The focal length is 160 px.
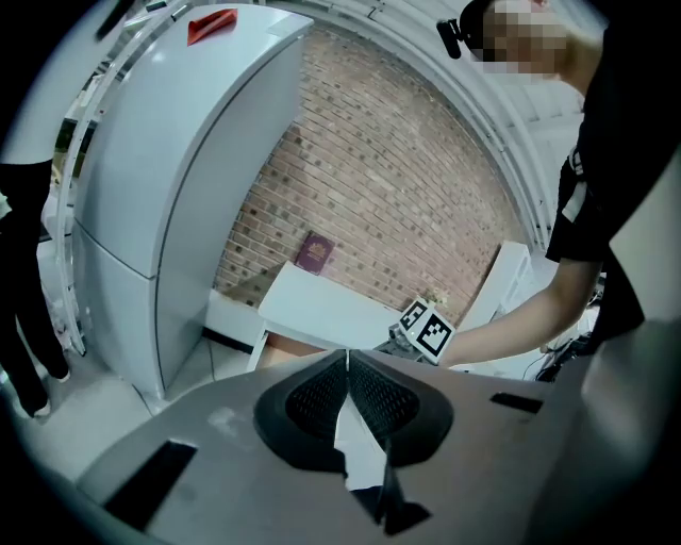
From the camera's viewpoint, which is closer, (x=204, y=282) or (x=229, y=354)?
(x=204, y=282)

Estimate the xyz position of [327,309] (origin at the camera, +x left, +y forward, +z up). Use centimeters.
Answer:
(6.6, 61.2, -13.8)

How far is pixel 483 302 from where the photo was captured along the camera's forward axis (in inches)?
51.49

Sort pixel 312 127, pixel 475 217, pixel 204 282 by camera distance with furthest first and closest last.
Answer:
pixel 475 217, pixel 312 127, pixel 204 282

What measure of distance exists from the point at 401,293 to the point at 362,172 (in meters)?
0.884

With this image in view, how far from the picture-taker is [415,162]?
36.09 inches

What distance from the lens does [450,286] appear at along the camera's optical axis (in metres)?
1.318

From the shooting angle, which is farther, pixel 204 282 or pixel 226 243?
pixel 226 243

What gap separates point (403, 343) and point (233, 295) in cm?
102.3

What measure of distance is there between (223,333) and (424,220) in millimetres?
1587

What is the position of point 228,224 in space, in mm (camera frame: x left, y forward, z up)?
(557, 660, 238)

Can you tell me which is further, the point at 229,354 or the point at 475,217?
the point at 475,217

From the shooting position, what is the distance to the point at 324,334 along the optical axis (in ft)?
1.456

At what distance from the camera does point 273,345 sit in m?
0.547

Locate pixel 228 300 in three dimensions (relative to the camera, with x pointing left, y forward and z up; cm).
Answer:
(72.1, 87.1, -17.0)

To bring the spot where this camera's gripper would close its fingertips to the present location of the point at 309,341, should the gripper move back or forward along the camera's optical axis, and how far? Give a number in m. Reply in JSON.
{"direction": "forward", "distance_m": 0.357}

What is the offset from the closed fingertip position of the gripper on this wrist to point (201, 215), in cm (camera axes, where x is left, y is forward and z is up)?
(47.9, 30.4, 24.5)

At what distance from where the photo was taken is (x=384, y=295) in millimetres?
1160

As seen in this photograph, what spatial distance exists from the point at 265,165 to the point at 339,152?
1.392 feet

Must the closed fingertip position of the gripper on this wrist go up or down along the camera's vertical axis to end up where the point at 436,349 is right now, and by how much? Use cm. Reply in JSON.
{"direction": "down", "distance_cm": 6.3}

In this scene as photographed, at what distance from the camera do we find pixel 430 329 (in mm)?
220

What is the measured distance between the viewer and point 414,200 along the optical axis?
3.270 feet

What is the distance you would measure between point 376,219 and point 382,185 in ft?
0.722

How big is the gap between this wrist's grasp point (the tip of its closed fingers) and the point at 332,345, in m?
0.386

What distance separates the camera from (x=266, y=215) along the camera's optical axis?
81.7 centimetres

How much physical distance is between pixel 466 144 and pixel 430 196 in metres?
0.703

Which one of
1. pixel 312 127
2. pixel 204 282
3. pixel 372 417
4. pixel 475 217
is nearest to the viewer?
pixel 372 417
